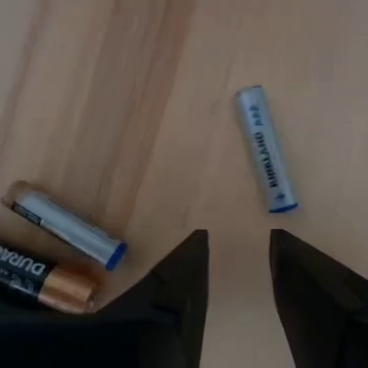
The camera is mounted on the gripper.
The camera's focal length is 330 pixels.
> Compute the depth of the silver battery @ <266, 150> in camera coordinates. Roughly is fine.
12 cm
> Check: the silver battery @ <266, 150> lies to the left of the end effector? (Y/N)
N
> What is the vertical displacement of the silver battery @ <266, 150> from the gripper axis in the end effector's frame? Roughly is fine.
3 cm up
